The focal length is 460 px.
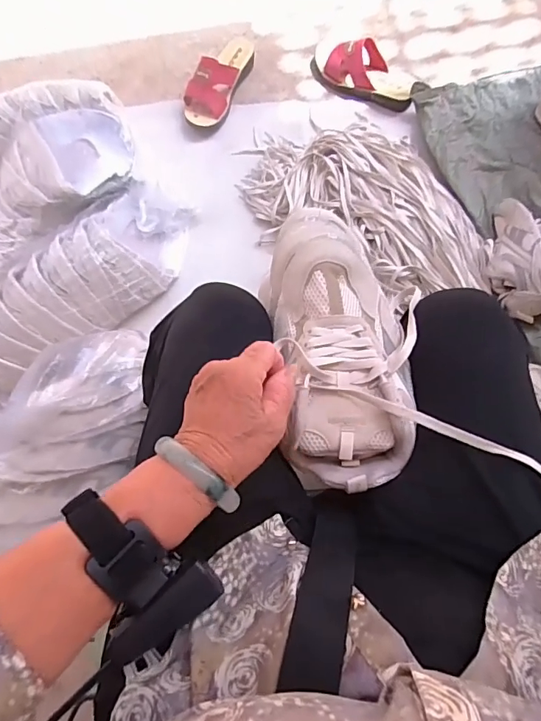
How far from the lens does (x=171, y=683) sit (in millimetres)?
266

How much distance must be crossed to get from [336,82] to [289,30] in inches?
6.96

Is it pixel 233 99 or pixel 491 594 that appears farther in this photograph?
pixel 233 99

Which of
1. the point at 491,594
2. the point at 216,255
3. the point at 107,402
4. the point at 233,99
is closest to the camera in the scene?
the point at 491,594

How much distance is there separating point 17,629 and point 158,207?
2.534 feet

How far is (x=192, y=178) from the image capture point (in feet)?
3.074

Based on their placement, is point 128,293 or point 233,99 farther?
point 233,99

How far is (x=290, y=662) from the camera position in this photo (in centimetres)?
24.9

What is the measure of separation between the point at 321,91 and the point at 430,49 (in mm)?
278

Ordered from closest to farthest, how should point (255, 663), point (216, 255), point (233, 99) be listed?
point (255, 663) → point (216, 255) → point (233, 99)

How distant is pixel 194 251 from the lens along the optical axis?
2.899 feet

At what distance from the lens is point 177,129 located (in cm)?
95.6

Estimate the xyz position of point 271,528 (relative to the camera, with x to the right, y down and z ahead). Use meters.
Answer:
(0.001, 0.130, 0.359)

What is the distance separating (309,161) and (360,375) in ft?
1.949

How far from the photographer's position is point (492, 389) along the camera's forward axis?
45.8 centimetres

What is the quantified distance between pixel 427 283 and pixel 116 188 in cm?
54.8

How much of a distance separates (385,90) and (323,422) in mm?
841

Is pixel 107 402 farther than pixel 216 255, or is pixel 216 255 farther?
pixel 216 255

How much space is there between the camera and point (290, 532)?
36.0cm

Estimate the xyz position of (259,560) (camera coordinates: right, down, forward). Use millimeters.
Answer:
(-8, 146, 339)

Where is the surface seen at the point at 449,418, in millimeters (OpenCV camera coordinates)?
(192, 62, 497)

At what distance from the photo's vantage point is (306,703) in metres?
0.196

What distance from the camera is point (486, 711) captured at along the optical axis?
18.0 cm
